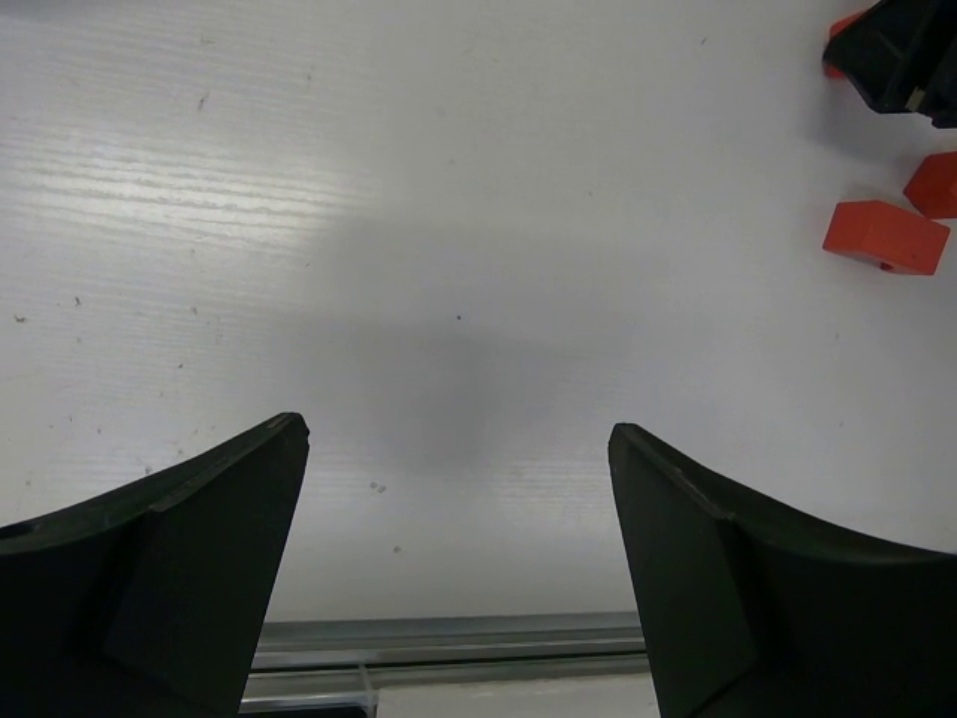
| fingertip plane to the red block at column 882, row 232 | 7.5 in |
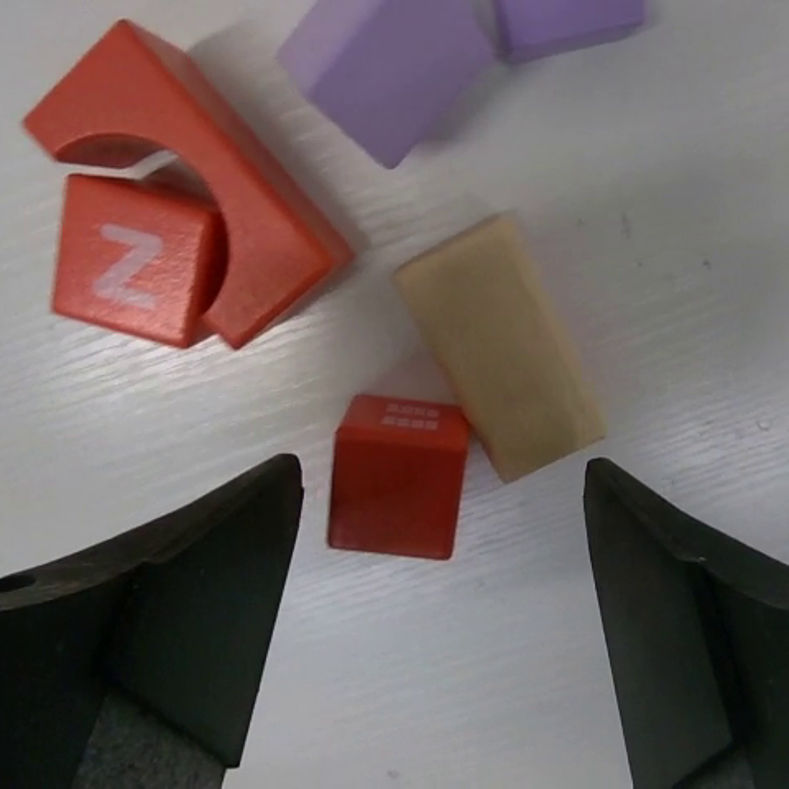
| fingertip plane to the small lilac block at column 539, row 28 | 2.4 in |
